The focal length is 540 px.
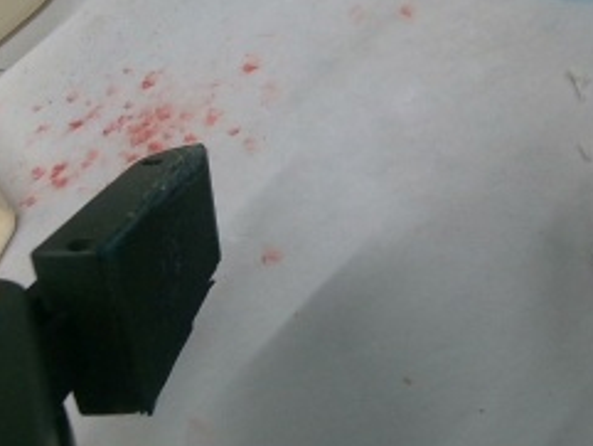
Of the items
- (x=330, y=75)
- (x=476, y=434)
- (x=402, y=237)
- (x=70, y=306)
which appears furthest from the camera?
(x=330, y=75)

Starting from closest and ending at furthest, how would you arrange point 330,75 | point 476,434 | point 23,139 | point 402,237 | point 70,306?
point 70,306 < point 476,434 < point 402,237 < point 330,75 < point 23,139

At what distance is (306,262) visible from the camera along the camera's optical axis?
0.121 meters

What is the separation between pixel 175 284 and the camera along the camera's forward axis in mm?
78

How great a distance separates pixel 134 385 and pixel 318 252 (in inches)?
2.35

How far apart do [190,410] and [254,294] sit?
0.027 metres

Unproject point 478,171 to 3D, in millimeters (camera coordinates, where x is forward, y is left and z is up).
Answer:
(114, -40, 11)

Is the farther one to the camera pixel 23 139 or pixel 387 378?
pixel 23 139

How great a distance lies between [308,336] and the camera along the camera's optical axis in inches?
4.46

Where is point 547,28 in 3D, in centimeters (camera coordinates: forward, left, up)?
(12.2, -6.1, 4.8)

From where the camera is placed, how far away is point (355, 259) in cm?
11.6

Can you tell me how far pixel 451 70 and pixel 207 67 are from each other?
0.231ft

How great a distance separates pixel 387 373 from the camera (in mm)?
104

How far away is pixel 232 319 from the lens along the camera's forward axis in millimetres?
122

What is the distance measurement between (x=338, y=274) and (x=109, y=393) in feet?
0.191

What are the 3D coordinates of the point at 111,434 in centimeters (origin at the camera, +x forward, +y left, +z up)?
(11.9, 3.8, -4.4)

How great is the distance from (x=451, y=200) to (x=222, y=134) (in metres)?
0.064

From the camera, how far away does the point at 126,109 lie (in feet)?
0.533

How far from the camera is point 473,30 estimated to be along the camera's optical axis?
0.129 meters

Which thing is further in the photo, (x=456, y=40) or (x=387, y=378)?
(x=456, y=40)

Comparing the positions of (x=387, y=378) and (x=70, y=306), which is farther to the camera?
(x=387, y=378)

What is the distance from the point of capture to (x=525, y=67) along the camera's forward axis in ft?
0.393

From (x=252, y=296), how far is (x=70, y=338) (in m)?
0.059
